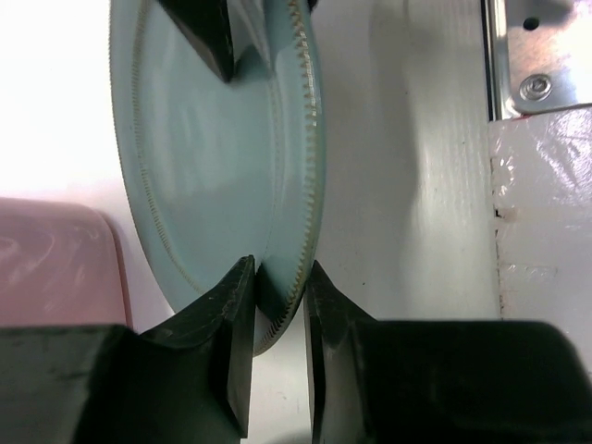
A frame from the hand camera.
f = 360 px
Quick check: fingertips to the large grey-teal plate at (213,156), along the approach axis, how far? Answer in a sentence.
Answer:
Counting only the direction the gripper points, the large grey-teal plate at (213,156) is ahead of the jaw tips by 5.9 cm.
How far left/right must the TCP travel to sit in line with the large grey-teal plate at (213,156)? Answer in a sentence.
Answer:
Relative to the jaws, the side-to-side position of the large grey-teal plate at (213,156) is 3.5 cm left.
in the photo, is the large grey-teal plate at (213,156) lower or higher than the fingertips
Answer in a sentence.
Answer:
In the photo, the large grey-teal plate at (213,156) appears higher than the fingertips.
